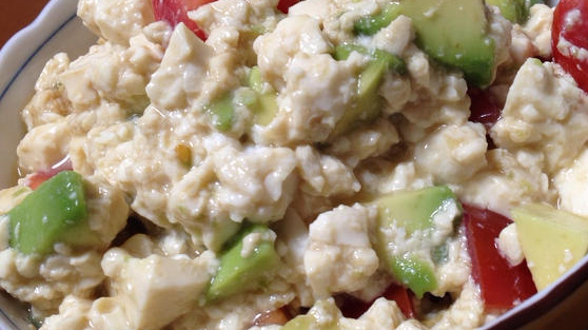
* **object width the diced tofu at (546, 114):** 1.9 cm
